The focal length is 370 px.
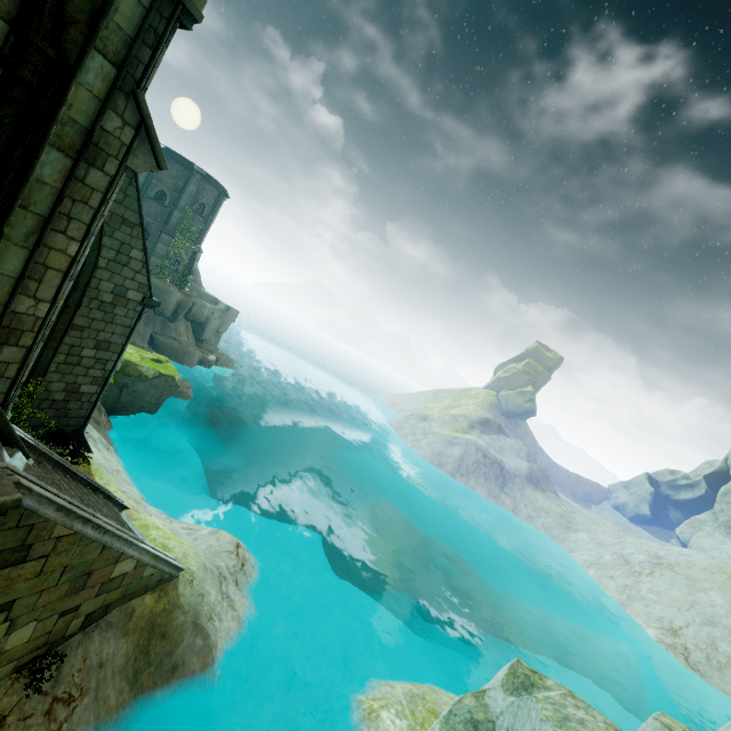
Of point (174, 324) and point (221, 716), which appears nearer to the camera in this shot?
point (221, 716)

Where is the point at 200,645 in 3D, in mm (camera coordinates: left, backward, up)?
(4025, -8914, -6839)

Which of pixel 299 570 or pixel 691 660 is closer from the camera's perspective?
pixel 299 570

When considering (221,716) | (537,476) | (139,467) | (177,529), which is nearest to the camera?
(221,716)

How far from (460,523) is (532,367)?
45826mm

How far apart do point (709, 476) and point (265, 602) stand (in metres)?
66.2

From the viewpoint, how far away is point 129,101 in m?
5.72

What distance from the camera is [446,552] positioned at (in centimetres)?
3294

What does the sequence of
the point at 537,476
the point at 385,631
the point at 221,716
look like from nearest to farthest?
the point at 221,716 < the point at 385,631 < the point at 537,476

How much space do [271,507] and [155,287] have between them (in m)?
19.7

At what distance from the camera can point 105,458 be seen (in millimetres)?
13430

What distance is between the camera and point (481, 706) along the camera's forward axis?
25.0ft

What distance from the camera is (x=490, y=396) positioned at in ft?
226

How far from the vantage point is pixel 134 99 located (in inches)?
226

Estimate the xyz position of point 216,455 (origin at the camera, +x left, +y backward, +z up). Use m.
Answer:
(11.44, -28.06, -6.88)

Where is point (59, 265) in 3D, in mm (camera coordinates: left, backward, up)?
(4999, -5980, 1635)

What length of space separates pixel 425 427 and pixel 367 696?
39.9 m

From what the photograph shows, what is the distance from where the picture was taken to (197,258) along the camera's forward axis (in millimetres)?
33219

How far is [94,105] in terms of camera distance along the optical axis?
17.6 ft

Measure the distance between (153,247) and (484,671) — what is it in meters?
35.0

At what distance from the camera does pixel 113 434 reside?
53.8ft

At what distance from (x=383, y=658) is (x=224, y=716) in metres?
5.79

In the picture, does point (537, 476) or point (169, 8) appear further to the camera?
point (537, 476)
